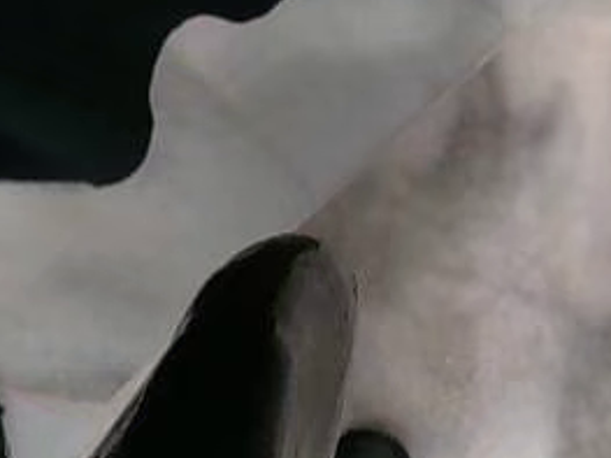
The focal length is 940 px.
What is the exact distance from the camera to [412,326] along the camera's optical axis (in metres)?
0.65

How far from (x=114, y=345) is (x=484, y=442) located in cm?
26.5

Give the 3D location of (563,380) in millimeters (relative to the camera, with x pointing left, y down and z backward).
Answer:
(-176, 103, -626)

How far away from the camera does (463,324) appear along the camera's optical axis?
0.64 meters

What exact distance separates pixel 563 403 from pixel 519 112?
20.3cm

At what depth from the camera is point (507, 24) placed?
2.156 ft

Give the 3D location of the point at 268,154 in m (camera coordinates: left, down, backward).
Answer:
(0.025, -0.052, -0.670)

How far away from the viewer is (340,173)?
662 millimetres

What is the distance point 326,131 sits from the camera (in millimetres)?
666

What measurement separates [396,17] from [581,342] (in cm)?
26.1

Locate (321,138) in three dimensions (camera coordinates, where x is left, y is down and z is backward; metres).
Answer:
(-0.012, -0.064, -0.666)

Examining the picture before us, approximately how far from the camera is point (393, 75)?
664 millimetres

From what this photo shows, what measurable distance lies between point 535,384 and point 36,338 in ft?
1.15

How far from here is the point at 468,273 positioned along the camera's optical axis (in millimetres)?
643

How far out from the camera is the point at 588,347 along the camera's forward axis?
62.6 cm

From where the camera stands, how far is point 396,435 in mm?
639
